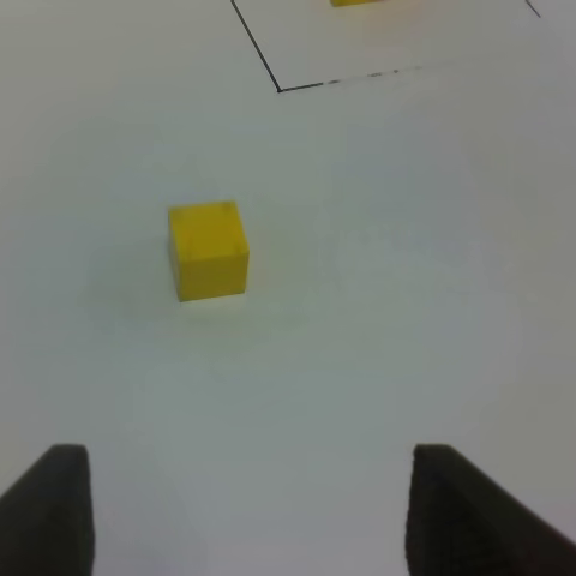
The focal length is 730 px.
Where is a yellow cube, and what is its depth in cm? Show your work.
Pixel: (208, 251)
Opposite edges: (203, 203), (215, 297)
Apparent size = √((215 − 203)² + (297 − 203)²) = 95 px
Physical size ≈ 5.5 cm
Depth = focal length × physical size / apparent size = 730 × 5.5 / 95 = 42.3 cm
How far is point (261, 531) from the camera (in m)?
0.35
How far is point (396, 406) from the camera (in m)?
0.39
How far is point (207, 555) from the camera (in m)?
0.34
